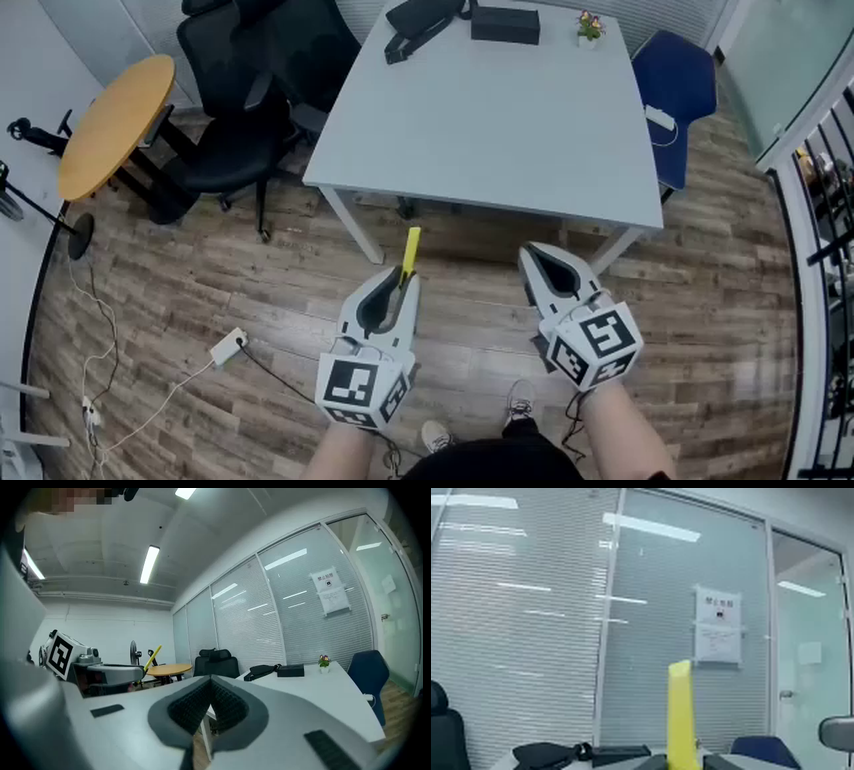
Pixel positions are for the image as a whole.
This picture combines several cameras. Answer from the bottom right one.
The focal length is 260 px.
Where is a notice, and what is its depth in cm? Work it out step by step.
Location: (714, 632)
Edge pixels: (717, 662), (719, 590)
Span in the image = √((719 - 717)² + (662 - 590)²) = 72 px
True span ≈ 44.6 cm
Distance from the camera = focal length × true span / span in the image = 260 × 44.6 / 72 = 161.1 cm
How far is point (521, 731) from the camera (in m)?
1.116
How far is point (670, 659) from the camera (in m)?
1.435
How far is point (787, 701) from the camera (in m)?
1.679
